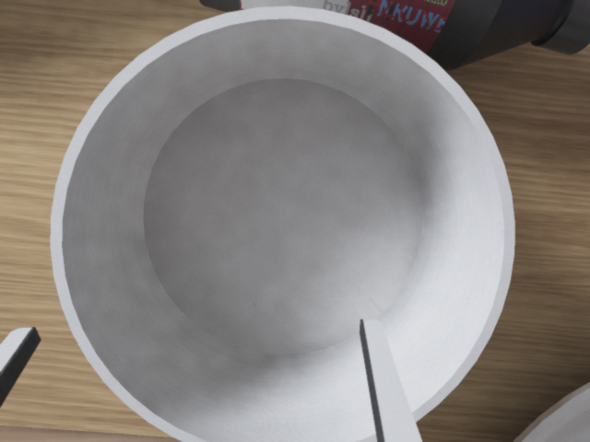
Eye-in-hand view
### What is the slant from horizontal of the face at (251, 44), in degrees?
88

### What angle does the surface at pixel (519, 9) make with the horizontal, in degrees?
45

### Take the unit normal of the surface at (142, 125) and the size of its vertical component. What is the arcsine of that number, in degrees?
5

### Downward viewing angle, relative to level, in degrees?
82

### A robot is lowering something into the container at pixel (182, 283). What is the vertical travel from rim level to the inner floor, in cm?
6.3

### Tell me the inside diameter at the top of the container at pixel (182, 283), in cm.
13.1

